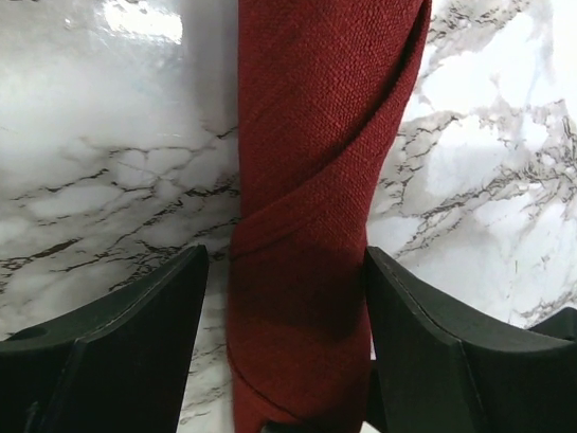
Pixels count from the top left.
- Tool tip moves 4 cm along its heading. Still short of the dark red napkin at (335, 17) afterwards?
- no
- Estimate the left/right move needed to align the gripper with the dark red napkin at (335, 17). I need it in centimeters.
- 1.5 cm to the right
